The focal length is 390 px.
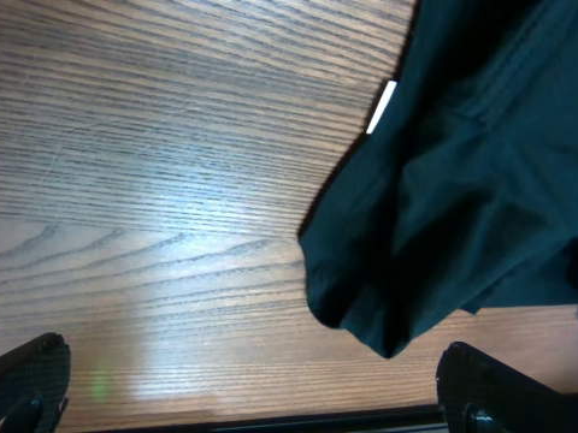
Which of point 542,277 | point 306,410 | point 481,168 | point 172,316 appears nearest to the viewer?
point 481,168

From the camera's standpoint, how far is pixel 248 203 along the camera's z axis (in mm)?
205

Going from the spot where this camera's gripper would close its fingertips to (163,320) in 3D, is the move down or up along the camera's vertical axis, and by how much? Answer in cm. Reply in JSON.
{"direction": "down", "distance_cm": 3.2}

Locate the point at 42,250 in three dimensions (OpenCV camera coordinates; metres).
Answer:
(-0.125, 0.017, 0.188)

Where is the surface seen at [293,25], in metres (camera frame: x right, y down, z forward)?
(0.001, -0.077, 0.158)

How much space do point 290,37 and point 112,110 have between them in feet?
0.262

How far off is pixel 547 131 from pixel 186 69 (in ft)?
0.633

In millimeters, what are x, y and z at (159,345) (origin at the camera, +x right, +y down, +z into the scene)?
(-87, 87, 255)

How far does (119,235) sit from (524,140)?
0.220 metres

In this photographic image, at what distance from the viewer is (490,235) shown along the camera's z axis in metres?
0.235

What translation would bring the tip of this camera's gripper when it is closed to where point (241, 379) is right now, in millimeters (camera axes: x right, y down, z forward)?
(-29, 93, 208)

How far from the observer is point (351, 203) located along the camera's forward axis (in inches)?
8.65

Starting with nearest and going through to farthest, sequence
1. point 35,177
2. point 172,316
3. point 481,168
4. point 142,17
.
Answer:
point 142,17, point 35,177, point 481,168, point 172,316

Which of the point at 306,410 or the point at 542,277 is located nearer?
the point at 542,277

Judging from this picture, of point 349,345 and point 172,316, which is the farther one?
point 349,345

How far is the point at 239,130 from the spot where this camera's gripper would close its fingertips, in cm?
11.3

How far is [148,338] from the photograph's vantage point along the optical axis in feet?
0.812

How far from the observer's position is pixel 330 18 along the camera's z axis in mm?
161

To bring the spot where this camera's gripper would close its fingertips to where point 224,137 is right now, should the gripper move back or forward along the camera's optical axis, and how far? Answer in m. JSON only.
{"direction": "forward", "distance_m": 0.084}

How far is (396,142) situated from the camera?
0.204 meters

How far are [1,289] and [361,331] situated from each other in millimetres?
213

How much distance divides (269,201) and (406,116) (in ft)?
0.263

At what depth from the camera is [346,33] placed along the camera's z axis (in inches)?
6.53

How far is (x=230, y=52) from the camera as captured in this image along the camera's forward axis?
15.8cm

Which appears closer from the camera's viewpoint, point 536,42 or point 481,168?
point 536,42

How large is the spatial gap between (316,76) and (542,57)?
109mm

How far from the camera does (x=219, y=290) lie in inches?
9.38
